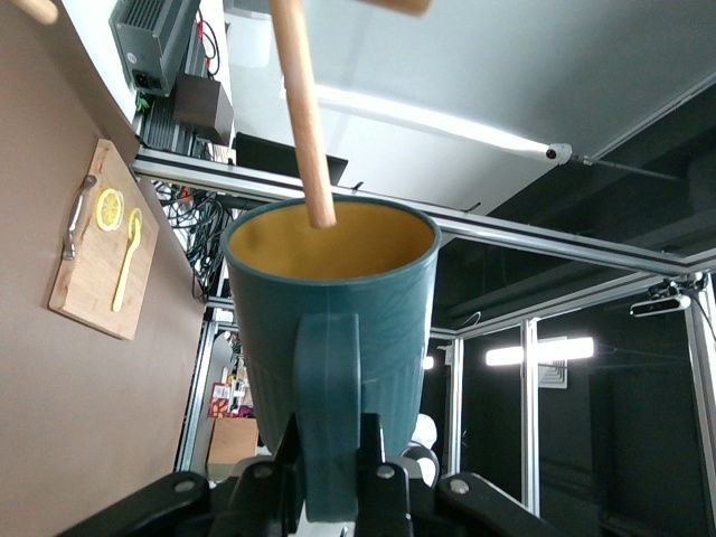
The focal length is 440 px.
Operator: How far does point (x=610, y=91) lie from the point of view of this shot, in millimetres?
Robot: 2941 mm.
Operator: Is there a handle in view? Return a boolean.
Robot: True
